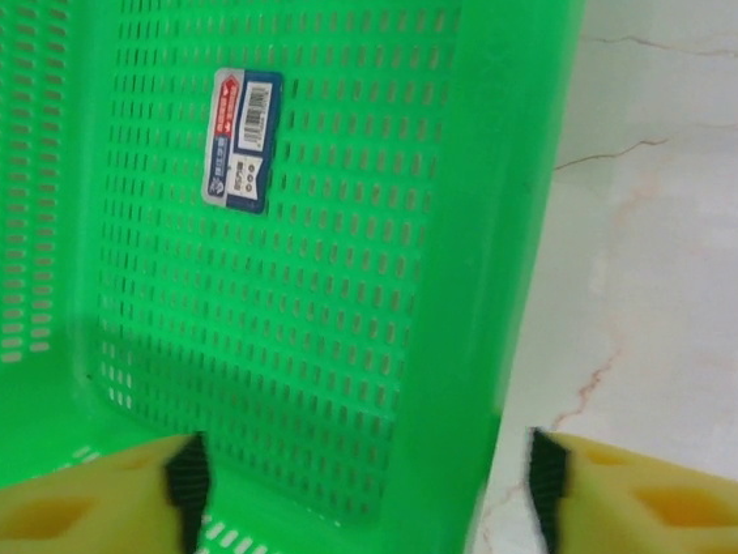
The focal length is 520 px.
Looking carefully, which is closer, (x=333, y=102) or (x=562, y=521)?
(x=562, y=521)

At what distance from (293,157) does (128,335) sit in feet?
0.415

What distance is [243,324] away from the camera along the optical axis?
0.212 m

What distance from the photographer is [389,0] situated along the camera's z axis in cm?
17.0

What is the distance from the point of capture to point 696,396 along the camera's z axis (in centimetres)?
14.6

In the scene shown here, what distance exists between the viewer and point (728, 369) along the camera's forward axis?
0.466 feet

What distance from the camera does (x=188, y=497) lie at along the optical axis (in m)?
0.085

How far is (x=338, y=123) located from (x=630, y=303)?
0.368 feet

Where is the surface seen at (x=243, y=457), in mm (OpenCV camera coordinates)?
(-54, 77, 220)

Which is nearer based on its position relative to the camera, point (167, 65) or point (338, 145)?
point (338, 145)

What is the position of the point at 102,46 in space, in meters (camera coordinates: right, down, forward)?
(-0.126, -0.109, 0.236)

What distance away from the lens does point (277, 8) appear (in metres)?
0.191

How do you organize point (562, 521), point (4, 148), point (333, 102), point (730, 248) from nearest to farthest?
point (562, 521) → point (730, 248) → point (333, 102) → point (4, 148)

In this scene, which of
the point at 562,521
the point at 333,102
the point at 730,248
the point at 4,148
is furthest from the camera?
the point at 4,148

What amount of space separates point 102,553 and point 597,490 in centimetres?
6.2

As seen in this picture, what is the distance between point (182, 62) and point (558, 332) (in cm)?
18.6

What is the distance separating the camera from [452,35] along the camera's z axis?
0.163m

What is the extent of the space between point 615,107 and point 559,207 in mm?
32

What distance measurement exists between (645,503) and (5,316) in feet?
0.873

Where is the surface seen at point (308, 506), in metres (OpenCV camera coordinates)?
(-0.024, 0.092, 0.206)

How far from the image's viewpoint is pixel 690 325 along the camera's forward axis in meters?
0.145

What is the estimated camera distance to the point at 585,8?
15.0 centimetres

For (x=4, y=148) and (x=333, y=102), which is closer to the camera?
(x=333, y=102)
